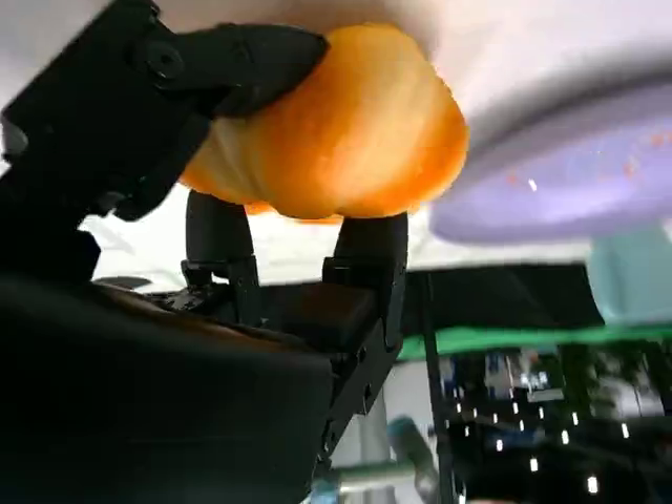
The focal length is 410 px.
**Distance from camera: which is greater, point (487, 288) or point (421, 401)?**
point (421, 401)

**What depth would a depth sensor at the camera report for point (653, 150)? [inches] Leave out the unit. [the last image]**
9.0

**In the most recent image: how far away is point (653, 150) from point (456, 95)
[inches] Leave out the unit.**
5.6

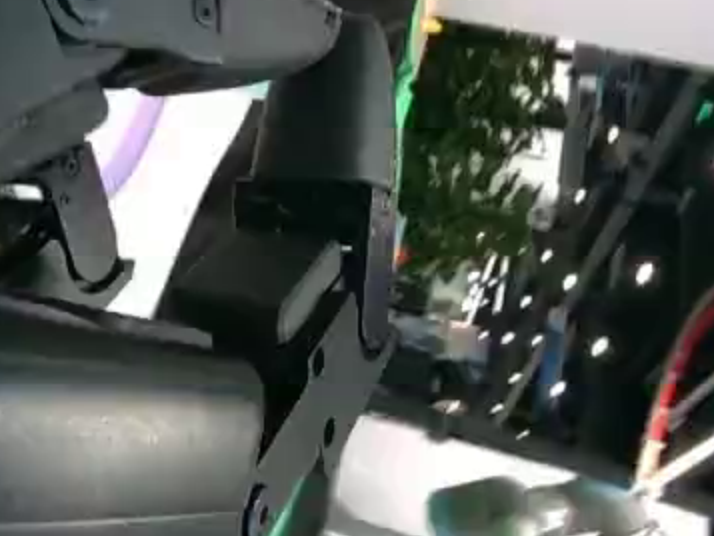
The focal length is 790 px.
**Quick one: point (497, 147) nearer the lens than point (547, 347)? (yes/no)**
yes

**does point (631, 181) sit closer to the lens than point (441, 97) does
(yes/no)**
no

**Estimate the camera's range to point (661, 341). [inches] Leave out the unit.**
211.3

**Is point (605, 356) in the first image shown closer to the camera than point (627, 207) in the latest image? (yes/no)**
yes

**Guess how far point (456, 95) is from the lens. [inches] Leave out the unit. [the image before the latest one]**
6.7

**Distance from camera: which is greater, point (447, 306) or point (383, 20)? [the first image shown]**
point (447, 306)

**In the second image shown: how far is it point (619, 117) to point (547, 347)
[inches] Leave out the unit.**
64.0

